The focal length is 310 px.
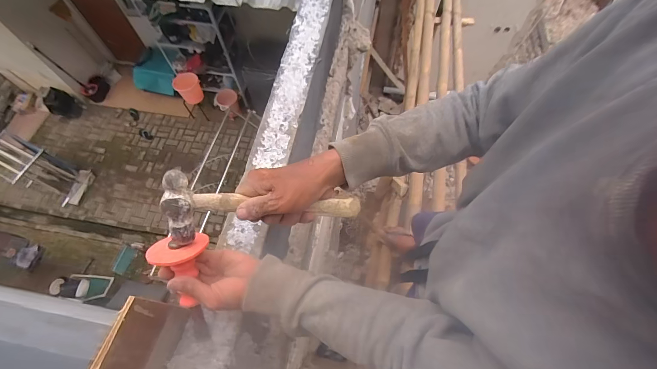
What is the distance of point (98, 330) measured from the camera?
4.628 feet

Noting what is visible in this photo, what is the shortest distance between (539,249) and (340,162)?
220mm

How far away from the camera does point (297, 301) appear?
1.319ft

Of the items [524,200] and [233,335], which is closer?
[524,200]

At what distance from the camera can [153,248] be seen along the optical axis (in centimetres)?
40.8

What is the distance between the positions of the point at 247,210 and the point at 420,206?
3.758 ft

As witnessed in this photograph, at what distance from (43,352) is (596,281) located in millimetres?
1817

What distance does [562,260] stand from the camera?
200 millimetres

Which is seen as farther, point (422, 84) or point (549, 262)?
point (422, 84)

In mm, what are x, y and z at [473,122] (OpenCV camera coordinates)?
(181, -77, 387)

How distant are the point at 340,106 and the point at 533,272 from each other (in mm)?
991

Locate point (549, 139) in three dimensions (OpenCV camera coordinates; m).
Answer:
(0.208, -0.042, 0.292)

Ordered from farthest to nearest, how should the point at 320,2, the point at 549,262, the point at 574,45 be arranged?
the point at 320,2, the point at 574,45, the point at 549,262

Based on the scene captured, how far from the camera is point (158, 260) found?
15.24 inches

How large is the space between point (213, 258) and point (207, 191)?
1930mm

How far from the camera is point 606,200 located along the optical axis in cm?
17.7

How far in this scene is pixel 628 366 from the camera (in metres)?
0.162

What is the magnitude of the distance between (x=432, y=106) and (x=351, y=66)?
0.869 meters

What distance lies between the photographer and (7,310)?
1.430m

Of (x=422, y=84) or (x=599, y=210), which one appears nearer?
(x=599, y=210)

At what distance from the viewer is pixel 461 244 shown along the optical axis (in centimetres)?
37.4

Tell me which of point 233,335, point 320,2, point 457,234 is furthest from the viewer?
point 320,2

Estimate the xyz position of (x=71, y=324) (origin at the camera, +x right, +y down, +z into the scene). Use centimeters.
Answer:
(-116.5, 63.6, 140.9)
